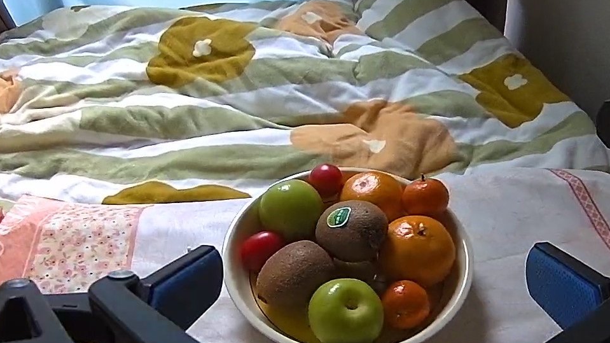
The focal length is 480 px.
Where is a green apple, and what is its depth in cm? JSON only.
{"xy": [346, 312], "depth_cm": 30.1}
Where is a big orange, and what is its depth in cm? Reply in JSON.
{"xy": [421, 251], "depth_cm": 34.9}
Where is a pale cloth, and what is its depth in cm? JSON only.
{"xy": [515, 209], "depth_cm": 46.5}
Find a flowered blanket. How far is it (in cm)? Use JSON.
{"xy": [191, 95], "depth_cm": 91.2}
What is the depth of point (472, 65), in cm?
108.5
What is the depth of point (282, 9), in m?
1.30
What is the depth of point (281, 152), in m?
0.77
